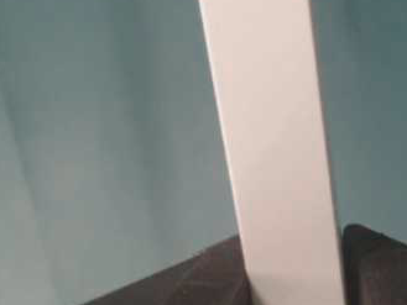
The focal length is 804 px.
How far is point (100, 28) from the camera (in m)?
0.461
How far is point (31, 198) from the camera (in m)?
0.500
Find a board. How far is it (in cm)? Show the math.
Position in the image: (275, 167)
Edges: (230, 179), (328, 165)
Size in the image = sqrt((328 - 230)**2 + (179 - 165)**2) = 99 px
Physical size ~ 1.4 cm
Distance from the camera = focal length * physical size / size in the image = 804 * 1.4 / 99 = 11.4 cm
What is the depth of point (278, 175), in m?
0.116
